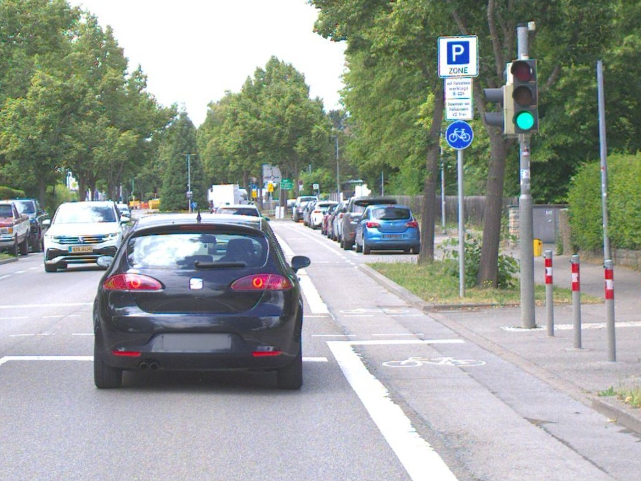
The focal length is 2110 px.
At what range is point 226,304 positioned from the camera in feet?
53.4

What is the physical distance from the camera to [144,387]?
17888mm

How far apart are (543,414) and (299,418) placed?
1.85 m

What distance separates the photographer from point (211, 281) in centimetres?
1647

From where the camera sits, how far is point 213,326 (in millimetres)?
16311

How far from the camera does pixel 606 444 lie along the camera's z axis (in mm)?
13758

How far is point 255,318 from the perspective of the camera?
16383 millimetres

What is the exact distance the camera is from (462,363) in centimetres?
2074

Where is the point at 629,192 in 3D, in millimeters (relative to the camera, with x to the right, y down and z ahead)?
(6198, -955, 42815)

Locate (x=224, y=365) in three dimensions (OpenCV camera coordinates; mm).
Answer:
(-736, 962, 16303)

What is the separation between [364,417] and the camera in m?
15.6

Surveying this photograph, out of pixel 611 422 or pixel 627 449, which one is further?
pixel 611 422

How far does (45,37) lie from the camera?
62460 mm

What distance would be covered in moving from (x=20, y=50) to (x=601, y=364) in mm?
44384

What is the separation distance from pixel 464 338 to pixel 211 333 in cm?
874

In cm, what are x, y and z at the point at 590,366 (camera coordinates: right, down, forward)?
(252, 117, 1992)

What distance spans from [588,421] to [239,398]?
10.1 feet

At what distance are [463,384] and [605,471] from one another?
19.8 ft

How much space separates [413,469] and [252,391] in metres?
5.28
